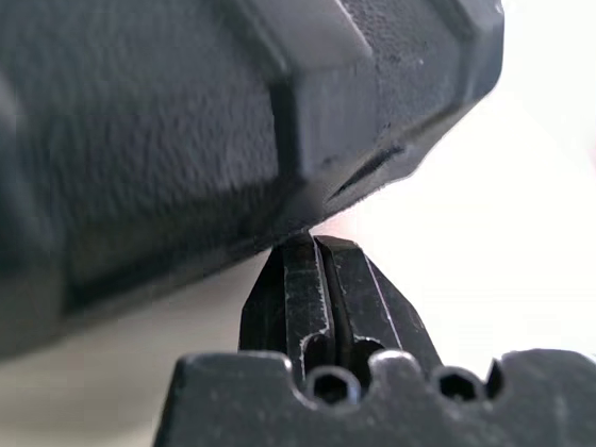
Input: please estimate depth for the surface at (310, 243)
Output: 80 mm.
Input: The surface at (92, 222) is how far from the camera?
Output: 60 mm.
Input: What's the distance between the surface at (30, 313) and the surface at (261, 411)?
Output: 46 mm.
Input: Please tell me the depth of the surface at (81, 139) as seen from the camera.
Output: 59 mm.
